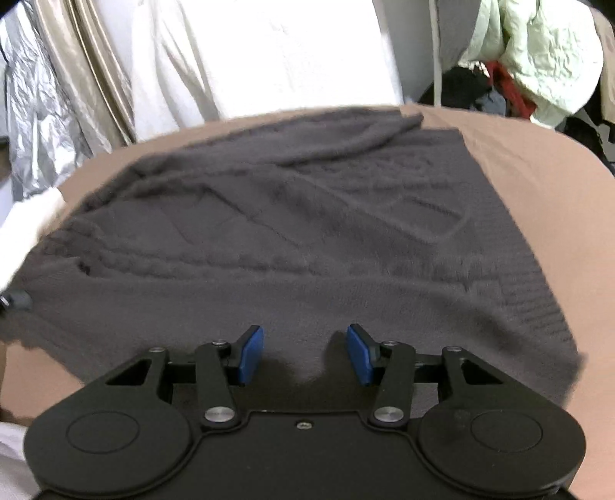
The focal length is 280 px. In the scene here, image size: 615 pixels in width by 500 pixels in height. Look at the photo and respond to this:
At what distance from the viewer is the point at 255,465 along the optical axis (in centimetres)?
4.2

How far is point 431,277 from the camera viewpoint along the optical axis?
19.3 centimetres

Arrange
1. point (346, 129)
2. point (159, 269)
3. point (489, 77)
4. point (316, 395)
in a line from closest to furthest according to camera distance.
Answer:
1. point (316, 395)
2. point (159, 269)
3. point (346, 129)
4. point (489, 77)

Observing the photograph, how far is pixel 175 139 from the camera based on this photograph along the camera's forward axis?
54.5 cm

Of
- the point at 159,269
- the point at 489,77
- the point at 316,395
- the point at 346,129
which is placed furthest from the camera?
the point at 489,77

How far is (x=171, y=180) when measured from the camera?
33.3cm

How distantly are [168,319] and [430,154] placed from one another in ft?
1.082

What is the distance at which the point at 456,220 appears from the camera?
0.233 m

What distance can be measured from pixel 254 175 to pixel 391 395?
11.15 inches

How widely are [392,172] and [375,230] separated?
10.0 cm

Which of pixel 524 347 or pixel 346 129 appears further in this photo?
pixel 346 129

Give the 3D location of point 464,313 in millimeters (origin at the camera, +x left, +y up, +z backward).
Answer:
(-105, -31, -164)

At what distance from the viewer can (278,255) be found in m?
0.231

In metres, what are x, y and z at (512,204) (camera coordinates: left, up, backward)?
(-0.221, 0.067, -0.237)

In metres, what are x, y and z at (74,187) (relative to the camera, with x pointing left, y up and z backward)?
(0.644, 0.222, -0.570)

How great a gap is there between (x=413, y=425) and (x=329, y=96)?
80.9cm

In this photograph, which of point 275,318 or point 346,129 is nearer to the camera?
point 275,318

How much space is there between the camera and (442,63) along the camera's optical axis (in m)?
0.653

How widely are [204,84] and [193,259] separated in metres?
0.696

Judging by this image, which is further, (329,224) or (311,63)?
(311,63)

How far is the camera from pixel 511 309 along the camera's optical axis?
0.165 metres

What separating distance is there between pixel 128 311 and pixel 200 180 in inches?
7.68

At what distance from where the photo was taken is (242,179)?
303 mm
